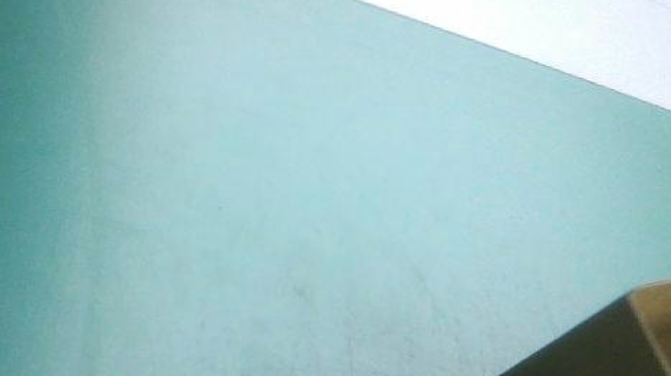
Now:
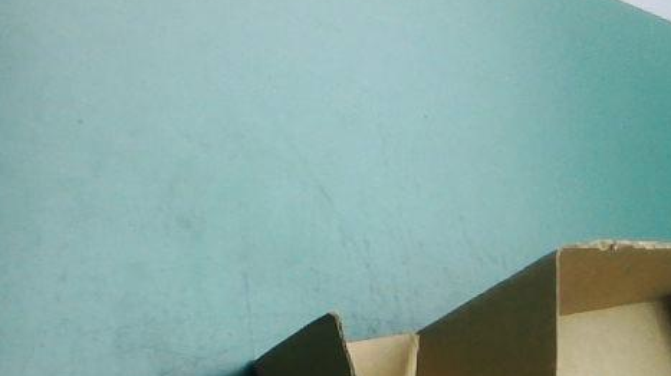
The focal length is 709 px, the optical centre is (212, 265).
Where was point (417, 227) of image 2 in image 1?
[503, 310]
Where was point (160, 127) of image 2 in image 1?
[281, 214]
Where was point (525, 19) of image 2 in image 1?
[608, 136]
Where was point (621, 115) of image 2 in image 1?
out of view
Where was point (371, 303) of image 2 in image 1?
[460, 372]
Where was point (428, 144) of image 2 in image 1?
[515, 239]
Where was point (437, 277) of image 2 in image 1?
[522, 355]
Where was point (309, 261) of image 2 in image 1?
[404, 331]
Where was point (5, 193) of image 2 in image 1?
[160, 258]
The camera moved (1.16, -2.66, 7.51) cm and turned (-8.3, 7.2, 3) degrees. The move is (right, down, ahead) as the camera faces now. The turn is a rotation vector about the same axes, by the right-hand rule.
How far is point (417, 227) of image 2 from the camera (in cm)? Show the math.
In image 1: (503, 310)
Lens distortion: small
With the camera's turn undone = (503, 310) rotated by (8.3, -7.2, -3) degrees = (403, 195)
Disparity in y = 195 − 227 = -32 px
Pixels from centre = 195 − 265 = -70 px
Depth = (focal length × move down − pixels from centre × move ahead) / disparity = (709 × (-2.66) − (-70) × 7.51) / (-32) = (-1885.94 − (-525.7)) / (-32) = -1360.24 / (-32) = 42.5 cm
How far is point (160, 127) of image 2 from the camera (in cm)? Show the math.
In image 1: (281, 214)
Lens distortion: small
With the camera's turn undone = (281, 214) rotated by (8.3, -7.2, -3) degrees = (187, 108)
Disparity in x = 187 − 160 = 27 px
Pixels from centre = 187 − 212 = -25 px
Depth = (focal length × move right − pixels from centre × move ahead) / disparity = (709 × 1.16 − (-25) × 7.51) / 27 = (822.44 − (-187.75)) / 27 = 1010.19 / 27 = 37.4 cm
